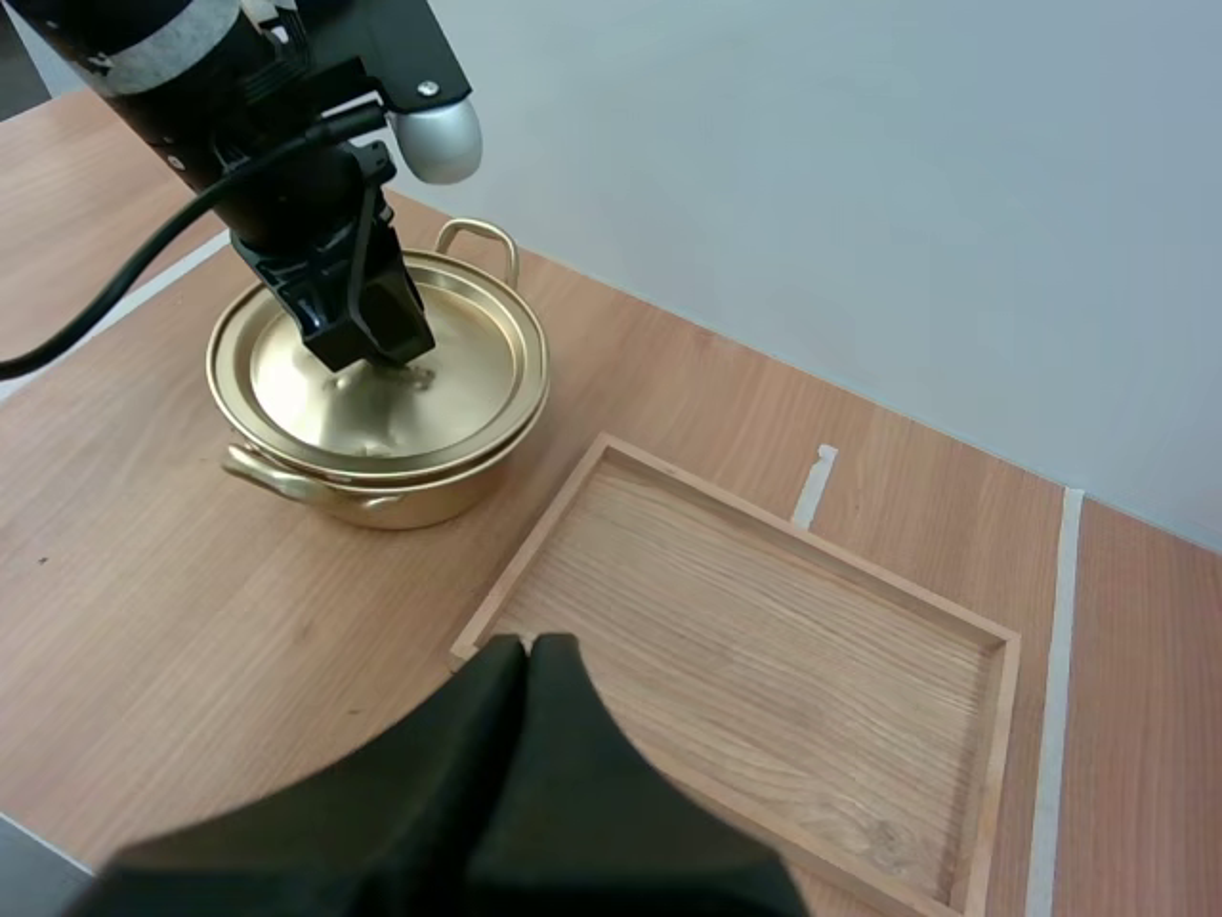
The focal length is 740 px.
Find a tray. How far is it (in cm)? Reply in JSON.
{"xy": [764, 633], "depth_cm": 39.3}
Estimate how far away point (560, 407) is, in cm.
47.7
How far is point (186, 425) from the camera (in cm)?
42.6
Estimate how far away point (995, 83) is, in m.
0.352
